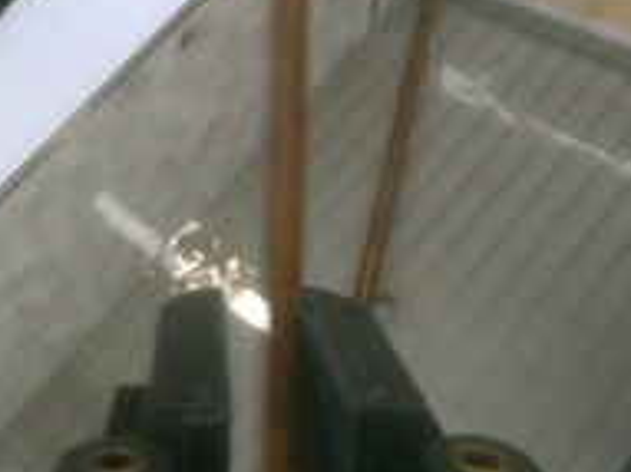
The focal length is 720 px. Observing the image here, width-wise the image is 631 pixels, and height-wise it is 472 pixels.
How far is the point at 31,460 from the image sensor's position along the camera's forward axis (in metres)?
0.219

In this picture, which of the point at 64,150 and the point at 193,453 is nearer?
the point at 193,453

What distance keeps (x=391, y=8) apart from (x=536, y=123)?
7.6 centimetres

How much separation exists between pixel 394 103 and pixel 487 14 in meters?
0.050

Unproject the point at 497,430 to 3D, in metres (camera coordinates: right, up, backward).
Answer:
(0.050, -0.055, -0.210)

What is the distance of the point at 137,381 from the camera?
0.229 m

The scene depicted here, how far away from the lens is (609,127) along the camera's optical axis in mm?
255

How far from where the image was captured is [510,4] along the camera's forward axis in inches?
11.29

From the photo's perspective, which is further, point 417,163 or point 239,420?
point 417,163

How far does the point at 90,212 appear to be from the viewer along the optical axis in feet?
0.705

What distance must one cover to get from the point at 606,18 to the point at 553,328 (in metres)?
0.117

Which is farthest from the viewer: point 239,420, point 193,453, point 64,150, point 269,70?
point 269,70

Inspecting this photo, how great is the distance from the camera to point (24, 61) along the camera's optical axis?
31.4cm

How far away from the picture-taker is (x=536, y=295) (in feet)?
0.751

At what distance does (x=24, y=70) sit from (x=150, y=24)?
0.060 meters

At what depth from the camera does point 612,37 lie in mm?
273

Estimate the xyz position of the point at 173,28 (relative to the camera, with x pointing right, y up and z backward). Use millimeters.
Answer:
(-41, 59, -207)

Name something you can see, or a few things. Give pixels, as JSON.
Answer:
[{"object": "brown chopstick", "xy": [289, 113]}]
